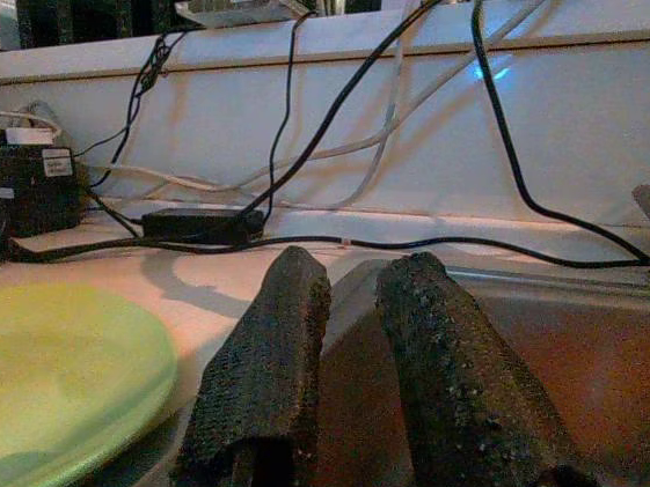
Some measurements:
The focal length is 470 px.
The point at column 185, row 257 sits 46.8 centimeters from the camera.
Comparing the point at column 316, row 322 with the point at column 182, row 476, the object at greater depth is the point at column 316, row 322.
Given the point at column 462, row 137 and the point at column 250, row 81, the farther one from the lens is the point at column 250, row 81.
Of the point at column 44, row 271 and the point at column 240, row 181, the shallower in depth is the point at column 44, row 271.
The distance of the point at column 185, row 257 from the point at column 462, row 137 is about 30.1 centimeters.
